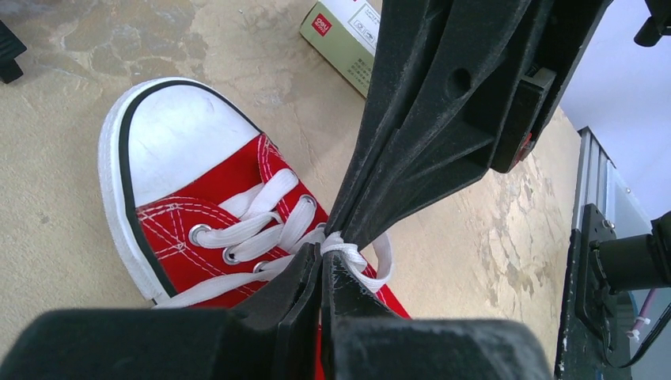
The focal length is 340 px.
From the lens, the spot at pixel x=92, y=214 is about 0.153 metres away.
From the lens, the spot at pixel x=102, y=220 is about 0.155 metres away.
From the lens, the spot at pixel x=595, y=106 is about 0.578 metres away.
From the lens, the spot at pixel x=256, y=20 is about 0.249 metres away.
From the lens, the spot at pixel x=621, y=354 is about 0.392 metres away.
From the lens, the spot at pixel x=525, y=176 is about 0.425 metres away.
